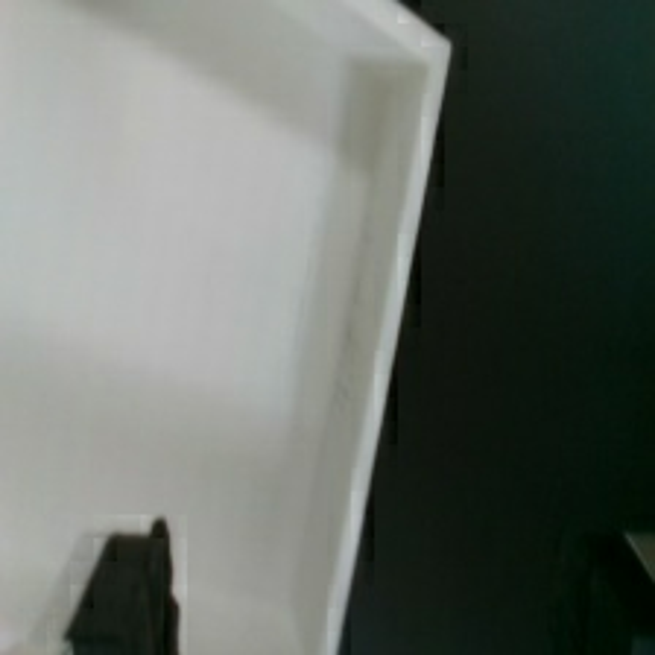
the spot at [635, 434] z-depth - 11 inches.
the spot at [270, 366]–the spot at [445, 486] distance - 4 inches.
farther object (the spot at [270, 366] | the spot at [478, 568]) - The spot at [478, 568].
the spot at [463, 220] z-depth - 10 inches.
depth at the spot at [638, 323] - 11 inches.
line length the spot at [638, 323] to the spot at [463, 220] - 5 inches.
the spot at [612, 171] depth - 11 inches.
